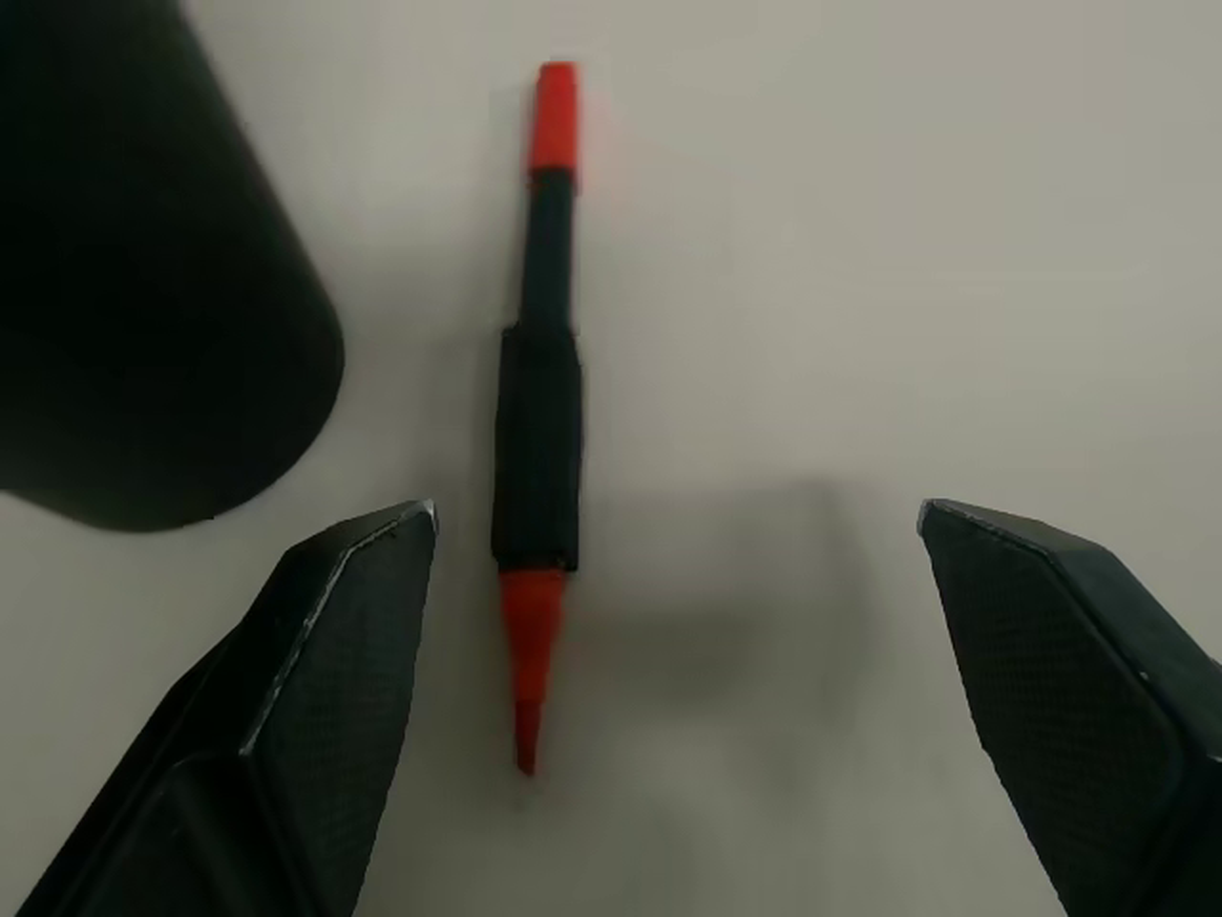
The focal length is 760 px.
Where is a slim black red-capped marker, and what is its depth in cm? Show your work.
Pixel: (541, 367)
Opposite edges: (498, 417), (582, 420)
Apparent size = sqrt((582 - 498)**2 + (420 - 417)**2) = 84 px
True size ~ 1.4 cm
Distance from the camera = focal length * true size / apparent size = 760 * 1.4 / 84 = 12.7 cm
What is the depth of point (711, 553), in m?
0.122
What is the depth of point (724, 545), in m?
0.123
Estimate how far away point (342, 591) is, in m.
0.071
